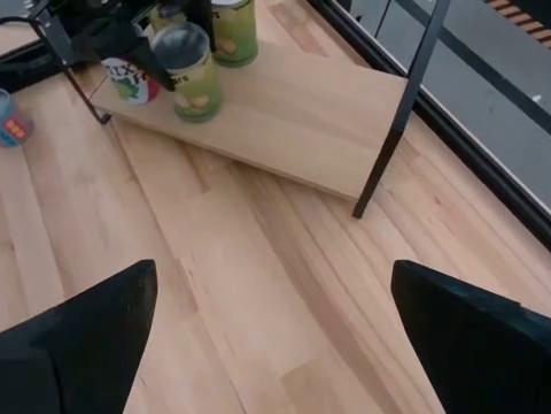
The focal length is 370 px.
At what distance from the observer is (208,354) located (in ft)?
1.34

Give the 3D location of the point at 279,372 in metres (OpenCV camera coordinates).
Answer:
(0.004, 0.177, 0.402)

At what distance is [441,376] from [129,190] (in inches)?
18.85

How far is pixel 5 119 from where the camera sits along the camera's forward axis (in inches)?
19.64

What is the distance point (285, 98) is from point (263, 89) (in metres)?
0.03

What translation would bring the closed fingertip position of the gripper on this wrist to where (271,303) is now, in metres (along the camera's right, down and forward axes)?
(-0.007, 0.092, 0.324)

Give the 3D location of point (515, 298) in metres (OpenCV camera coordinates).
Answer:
(0.267, 0.102, 0.437)

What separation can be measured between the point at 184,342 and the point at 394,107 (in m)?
0.39

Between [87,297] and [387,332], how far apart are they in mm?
398

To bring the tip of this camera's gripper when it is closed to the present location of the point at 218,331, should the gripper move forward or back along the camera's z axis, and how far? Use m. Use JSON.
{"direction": "forward", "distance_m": 0.310}

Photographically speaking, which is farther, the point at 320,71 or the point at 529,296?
the point at 320,71

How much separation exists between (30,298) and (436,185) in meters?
0.53

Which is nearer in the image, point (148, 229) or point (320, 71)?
point (148, 229)

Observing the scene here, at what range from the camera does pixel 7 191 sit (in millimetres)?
502

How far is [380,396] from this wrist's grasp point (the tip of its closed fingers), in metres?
0.35

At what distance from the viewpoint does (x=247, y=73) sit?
1.732ft

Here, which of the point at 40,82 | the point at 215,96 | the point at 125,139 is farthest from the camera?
the point at 40,82

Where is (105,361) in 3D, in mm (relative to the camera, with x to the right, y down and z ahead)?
(-34, 31, 72)

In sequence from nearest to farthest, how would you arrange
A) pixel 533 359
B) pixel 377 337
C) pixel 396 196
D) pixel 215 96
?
pixel 533 359 → pixel 377 337 → pixel 215 96 → pixel 396 196

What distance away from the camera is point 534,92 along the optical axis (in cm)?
164.9

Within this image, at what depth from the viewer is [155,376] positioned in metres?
0.40

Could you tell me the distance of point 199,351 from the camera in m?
0.41

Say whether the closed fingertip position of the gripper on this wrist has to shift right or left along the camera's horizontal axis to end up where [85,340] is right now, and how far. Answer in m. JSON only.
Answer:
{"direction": "left", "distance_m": 0.036}

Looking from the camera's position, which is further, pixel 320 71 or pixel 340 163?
pixel 320 71

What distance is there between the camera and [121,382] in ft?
0.26

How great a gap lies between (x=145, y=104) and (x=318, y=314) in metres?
0.36

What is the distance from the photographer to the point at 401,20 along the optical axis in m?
1.91
